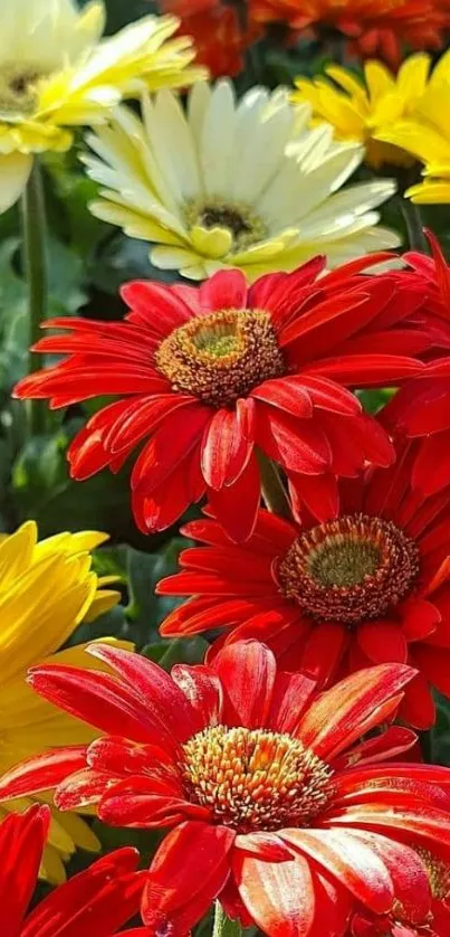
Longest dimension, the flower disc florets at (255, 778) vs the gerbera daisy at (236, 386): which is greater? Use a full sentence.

Measured along its longest side, the larger of the flower disc florets at (255, 778) and the gerbera daisy at (236, 386) is the gerbera daisy.

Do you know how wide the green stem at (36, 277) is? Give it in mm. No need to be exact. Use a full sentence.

To fit around the green stem at (36, 277), the fingers should spread 6 millimetres.

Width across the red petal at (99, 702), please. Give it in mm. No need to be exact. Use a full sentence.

To fit around the red petal at (99, 702), the fingers should spread 11 millimetres.

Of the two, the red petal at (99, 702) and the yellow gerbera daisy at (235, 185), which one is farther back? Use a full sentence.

Of the red petal at (99, 702) and the yellow gerbera daisy at (235, 185), the one with the larger depth is the yellow gerbera daisy.

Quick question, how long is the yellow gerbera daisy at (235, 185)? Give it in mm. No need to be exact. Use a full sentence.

At its longest, the yellow gerbera daisy at (235, 185) measures roughly 101 millimetres.

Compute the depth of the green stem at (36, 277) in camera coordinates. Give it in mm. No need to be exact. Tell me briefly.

The green stem at (36, 277) sits 777 millimetres from the camera.

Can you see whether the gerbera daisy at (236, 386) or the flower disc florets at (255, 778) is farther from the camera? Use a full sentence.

Of the two, the gerbera daisy at (236, 386) and the flower disc florets at (255, 778), the farther is the gerbera daisy.

